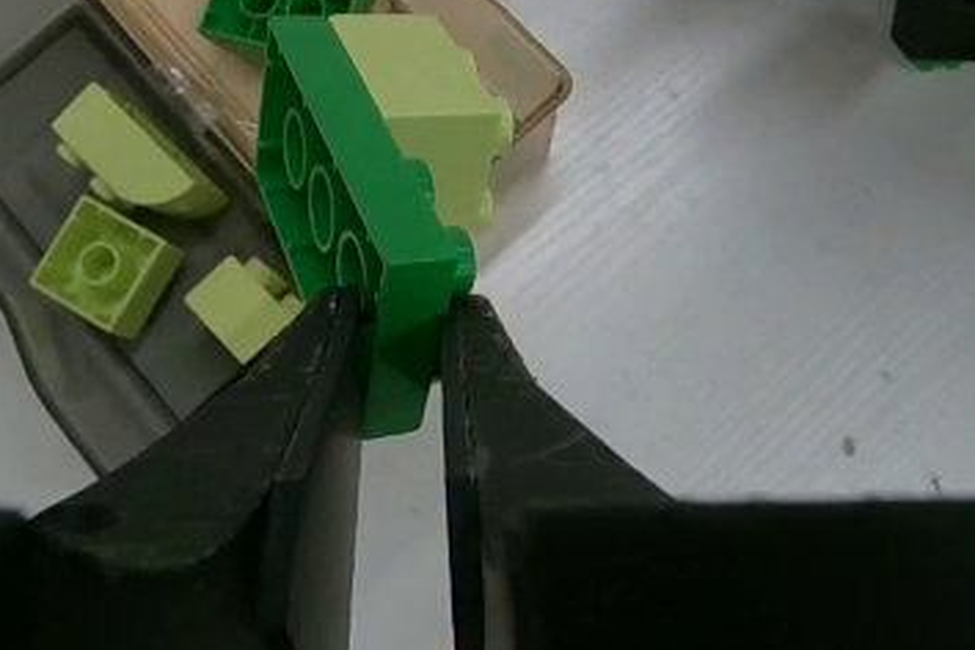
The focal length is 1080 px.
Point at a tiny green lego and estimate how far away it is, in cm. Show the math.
Location: (108, 271)
Edge pixels: (56, 238), (158, 299)
Size in pixels = √((158 − 56)² + (299 − 238)²) = 119 px
Real size ≈ 3.6 cm
Depth = focal length × real size ÷ size in pixels = 1080 × 3.6 ÷ 119 = 32.7 cm
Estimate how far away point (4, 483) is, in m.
0.34
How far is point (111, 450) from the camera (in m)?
0.28
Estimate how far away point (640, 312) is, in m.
0.33
